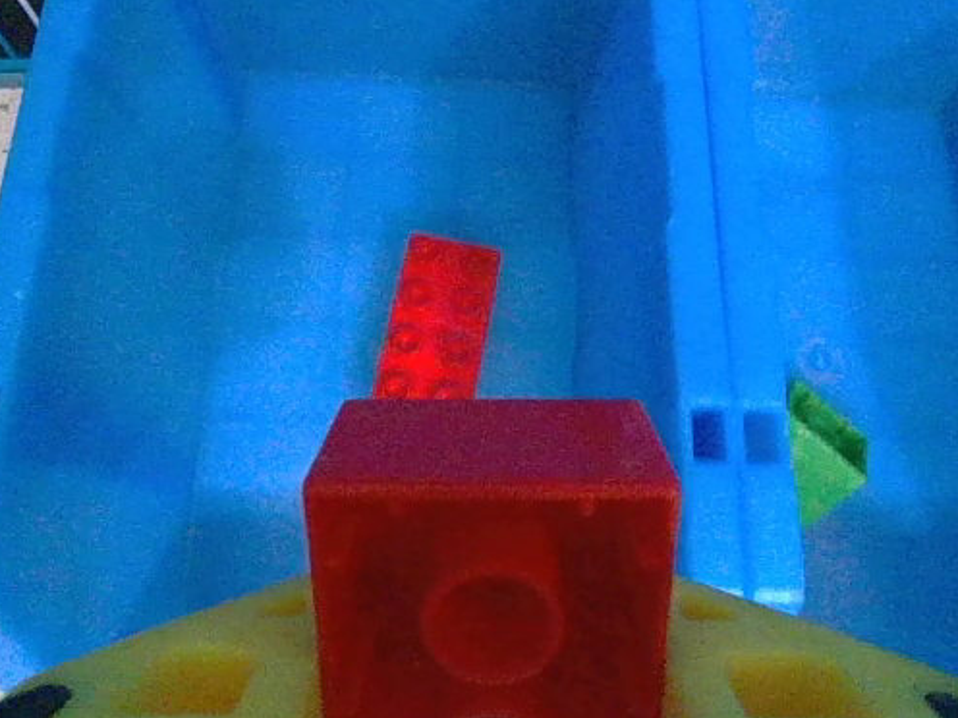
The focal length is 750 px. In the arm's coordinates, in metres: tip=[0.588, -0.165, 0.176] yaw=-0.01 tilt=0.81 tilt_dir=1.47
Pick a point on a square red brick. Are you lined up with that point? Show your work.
Square red brick: pixel (485, 533)
Going straight down, the gripper lands at: (490, 612)
Gap right in the image ≈ -0.003 m
Gap up in the image ≈ 0.007 m
Image right, in the arm's axes = (cos(yaw), sin(yaw)) = (cos(-0.01), sin(-0.01)) = (1.000, -0.010)
Image up, in the arm's axes = (-sin(yaw), cos(yaw)) = (0.010, 1.000)
Move = gap right × image right + gap up × image up = -0.003 × (1.000, -0.010) + 0.007 × (0.010, 1.000) = (-0.003, 0.007) m
Goal = tip + move = (0.588, -0.165) + (-0.003, 0.007) = (0.585, -0.158) m
Length of the move = √((-0.003)² + 0.007²) = 0.008 m
Lined up (within 0.02 m)? 0.008 < 0.02, so yes
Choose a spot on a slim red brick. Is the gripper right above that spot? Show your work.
Slim red brick: pixel (437, 319)
Going straight down, the gripper lands at: (490, 612)
Gap right in the image ≈ -0.006 m
Gap up in the image ≈ 0.086 m
Image right, in the arm's axes = (cos(yaw), sin(yaw)) = (cos(-0.01), sin(-0.01)) = (1.000, -0.010)
Image up, in the arm's axes = (-sin(yaw), cos(yaw)) = (0.010, 1.000)
Move = gap right × image right + gap up × image up = -0.006 × (1.000, -0.010) + 0.086 × (0.010, 1.000) = (-0.005, 0.086) m
Goal = tip + move = (0.588, -0.165) + (-0.005, 0.086) = (0.583, -0.079) m
Length of the move = √((-0.005)² + 0.086²) = 0.086 m
Lined up (within 0.02 m)? 0.086 ≥ 0.02, so no
